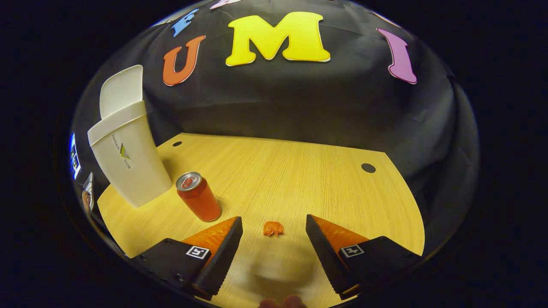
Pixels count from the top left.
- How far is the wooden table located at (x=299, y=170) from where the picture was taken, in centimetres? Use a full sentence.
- The camera's distance to the wooden table located at (x=299, y=170) comes out to 38.5 cm.
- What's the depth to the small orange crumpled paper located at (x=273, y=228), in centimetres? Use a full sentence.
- The z-distance from the camera to the small orange crumpled paper located at (x=273, y=228) is 22.1 cm.
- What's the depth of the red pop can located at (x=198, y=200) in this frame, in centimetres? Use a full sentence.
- The z-distance from the camera to the red pop can located at (x=198, y=200) is 19.3 cm.
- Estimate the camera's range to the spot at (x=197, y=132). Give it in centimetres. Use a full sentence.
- The z-distance from the camera to the spot at (x=197, y=132) is 62.5 cm.
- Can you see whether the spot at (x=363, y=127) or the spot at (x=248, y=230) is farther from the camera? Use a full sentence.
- Measured from the camera, the farther of the spot at (x=363, y=127) and the spot at (x=248, y=230) is the spot at (x=363, y=127).
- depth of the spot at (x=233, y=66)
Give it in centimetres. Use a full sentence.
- Relative to the camera, the spot at (x=233, y=66) sits at a depth of 35.9 cm.
